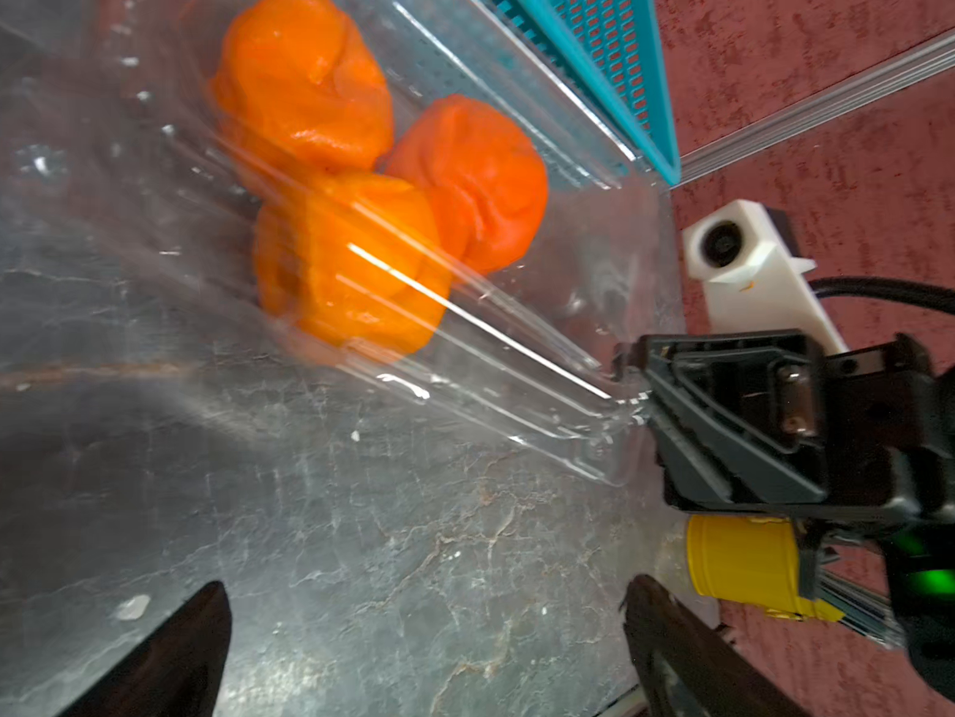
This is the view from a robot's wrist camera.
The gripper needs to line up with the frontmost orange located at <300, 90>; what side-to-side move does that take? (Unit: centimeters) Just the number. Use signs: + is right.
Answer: -4.3
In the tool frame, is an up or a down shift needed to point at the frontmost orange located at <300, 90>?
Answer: up
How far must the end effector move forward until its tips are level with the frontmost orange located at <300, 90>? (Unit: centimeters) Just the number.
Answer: 10.0
